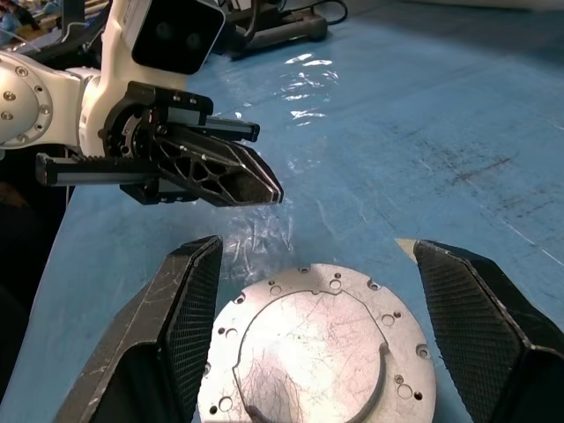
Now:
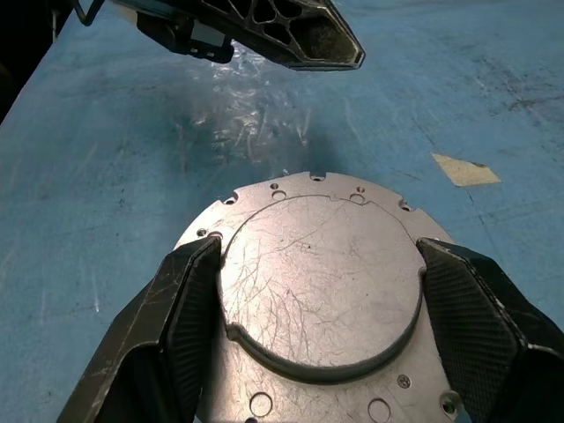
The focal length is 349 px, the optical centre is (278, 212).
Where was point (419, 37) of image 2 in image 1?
[371, 131]
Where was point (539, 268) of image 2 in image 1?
hidden
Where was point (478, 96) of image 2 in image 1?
[425, 177]
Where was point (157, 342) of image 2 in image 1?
on the gripper
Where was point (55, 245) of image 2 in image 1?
hidden
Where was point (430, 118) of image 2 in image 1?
[389, 205]
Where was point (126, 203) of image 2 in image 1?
hidden
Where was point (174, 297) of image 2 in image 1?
on the gripper
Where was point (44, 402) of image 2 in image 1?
out of view
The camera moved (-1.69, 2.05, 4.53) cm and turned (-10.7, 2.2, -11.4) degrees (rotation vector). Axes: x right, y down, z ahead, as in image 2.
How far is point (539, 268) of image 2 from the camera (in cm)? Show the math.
Same point in image 1: hidden, so can't triangulate
Depth by eye ~ 14.3 cm
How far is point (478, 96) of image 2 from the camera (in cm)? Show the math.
Same point in image 1: (425, 177)
Lens distortion: small
With the camera's turn undone = (425, 177) rotated by (10.7, -2.2, 11.4) degrees = (424, 140)
Shift in x = 424 - 478 = -54 px
Pixels from centre = 424 - 278 = 146 px
Depth = (focal length * move right - pixels from centre * move ahead) / shift = (349 * (-1.69) - 146 * 4.53) / (-54) = (-589.81 - 661.38) / (-54) = -1251.19 / (-54) = 23.2 cm
